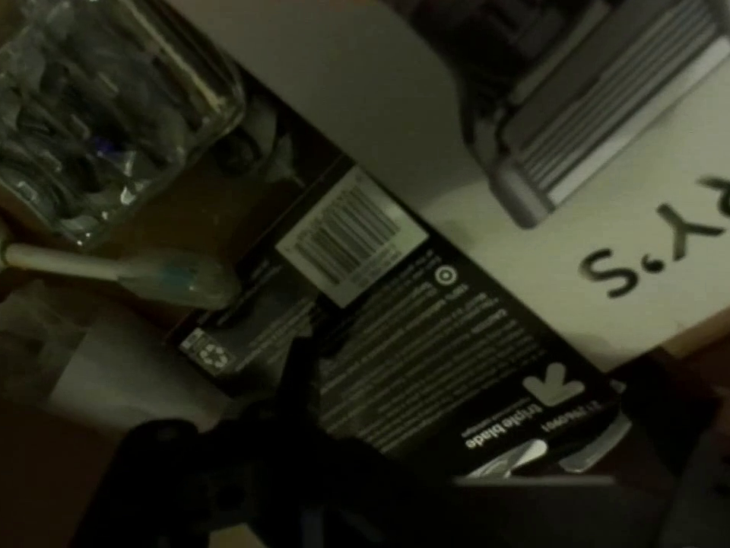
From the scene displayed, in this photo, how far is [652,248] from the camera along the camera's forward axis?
0.371 ft

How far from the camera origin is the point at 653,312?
124 mm

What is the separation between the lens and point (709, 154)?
99 millimetres

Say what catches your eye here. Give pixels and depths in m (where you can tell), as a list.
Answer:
- white carton (677,282): 0.118 m
- clear plastic pack (100,122)

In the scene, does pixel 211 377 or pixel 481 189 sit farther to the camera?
pixel 211 377

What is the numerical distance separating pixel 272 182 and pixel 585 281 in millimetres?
84

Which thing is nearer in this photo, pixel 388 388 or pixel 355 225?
pixel 355 225

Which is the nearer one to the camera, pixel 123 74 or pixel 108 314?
pixel 123 74

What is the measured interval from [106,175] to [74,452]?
106mm

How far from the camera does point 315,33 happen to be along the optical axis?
97 millimetres

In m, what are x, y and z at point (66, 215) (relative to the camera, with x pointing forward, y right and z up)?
(0.151, -0.080, 0.016)

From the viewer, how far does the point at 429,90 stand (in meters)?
0.10

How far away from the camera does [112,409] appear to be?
186 mm

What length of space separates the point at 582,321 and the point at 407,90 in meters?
0.07

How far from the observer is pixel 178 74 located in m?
0.12

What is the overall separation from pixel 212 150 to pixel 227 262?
0.04 m

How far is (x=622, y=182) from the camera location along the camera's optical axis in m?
0.10

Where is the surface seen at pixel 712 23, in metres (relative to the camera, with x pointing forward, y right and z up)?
(0.084, 0.053, 0.038)
